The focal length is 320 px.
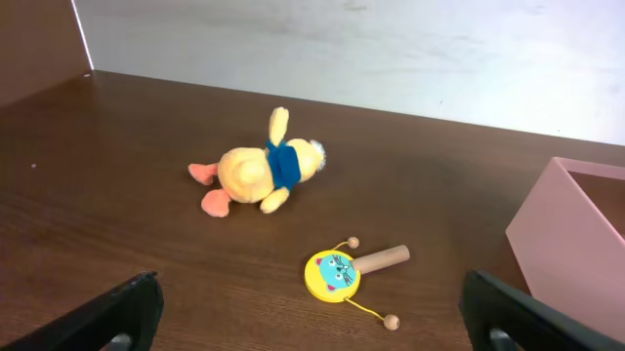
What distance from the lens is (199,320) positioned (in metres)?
0.246

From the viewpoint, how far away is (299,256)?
30.6 centimetres

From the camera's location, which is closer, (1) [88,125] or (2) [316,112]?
(1) [88,125]

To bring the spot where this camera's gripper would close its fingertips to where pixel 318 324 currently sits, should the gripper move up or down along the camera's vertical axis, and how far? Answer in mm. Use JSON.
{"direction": "down", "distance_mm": 85}

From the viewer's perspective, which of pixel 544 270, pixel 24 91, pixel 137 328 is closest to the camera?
pixel 137 328

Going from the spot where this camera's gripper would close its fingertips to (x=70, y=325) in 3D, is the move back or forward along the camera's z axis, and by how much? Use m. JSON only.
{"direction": "back", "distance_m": 0.032}

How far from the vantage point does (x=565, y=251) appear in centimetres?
25.2

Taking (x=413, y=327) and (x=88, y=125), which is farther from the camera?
(x=88, y=125)

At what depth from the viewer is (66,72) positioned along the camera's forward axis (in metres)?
0.603

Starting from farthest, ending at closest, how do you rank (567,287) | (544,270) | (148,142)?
(148,142) → (544,270) → (567,287)

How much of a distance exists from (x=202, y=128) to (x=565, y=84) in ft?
1.985

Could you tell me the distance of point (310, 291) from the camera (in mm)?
275

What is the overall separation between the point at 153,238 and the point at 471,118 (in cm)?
55.7

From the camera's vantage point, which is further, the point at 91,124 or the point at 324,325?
the point at 91,124

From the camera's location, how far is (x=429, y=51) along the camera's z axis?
535 mm

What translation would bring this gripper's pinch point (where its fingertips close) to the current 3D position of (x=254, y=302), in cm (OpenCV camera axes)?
(-4.8, 7.1, 16.7)

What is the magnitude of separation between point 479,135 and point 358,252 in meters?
0.379

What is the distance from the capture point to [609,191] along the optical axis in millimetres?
312

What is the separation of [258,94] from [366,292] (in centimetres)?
46.0

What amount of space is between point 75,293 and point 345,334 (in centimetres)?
21.9

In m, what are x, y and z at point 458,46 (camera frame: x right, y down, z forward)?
(0.241, -0.217, 0.524)

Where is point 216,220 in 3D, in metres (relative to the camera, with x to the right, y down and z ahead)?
(-0.103, 0.047, 0.335)

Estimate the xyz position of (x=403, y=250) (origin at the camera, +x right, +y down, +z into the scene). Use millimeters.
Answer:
(87, 71, 306)

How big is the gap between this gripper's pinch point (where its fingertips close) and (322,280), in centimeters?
18.9

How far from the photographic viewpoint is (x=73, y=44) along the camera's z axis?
0.607 metres

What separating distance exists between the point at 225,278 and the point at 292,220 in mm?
96

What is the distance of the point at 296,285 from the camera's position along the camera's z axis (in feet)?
0.919
